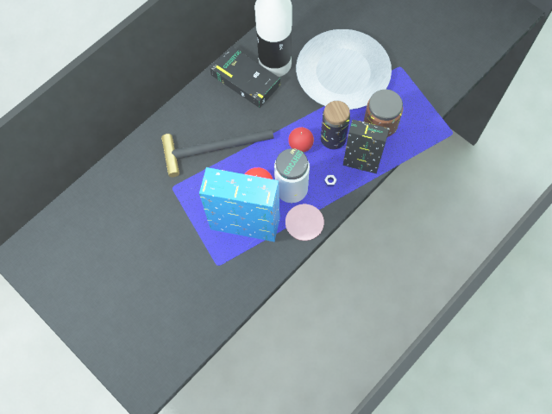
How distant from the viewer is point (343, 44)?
178.0 centimetres

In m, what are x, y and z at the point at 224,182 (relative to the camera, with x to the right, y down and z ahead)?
(-0.109, -0.052, 1.393)

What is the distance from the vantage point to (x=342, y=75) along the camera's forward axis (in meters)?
1.75

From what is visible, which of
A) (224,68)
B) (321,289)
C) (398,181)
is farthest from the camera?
(398,181)

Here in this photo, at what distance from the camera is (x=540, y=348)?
2248mm

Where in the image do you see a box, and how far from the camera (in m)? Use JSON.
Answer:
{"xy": [365, 146], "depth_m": 1.527}

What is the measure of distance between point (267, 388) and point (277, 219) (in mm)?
896

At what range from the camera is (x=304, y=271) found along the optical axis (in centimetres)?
236.7

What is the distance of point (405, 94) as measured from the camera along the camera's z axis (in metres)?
1.73

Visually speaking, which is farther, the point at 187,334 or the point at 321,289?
the point at 321,289

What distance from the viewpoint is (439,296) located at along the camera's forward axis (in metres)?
2.32

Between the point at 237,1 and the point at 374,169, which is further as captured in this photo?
the point at 237,1

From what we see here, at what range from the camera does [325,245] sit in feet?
7.88

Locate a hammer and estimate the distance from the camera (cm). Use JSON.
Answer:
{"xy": [207, 147], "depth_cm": 164.9}

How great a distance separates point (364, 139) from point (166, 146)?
50.3 centimetres

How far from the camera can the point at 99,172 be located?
65.18 inches

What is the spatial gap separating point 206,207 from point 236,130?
31.6 centimetres

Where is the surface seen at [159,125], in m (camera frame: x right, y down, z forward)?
(-0.304, -0.212, 1.704)

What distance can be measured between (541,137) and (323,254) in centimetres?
98.5
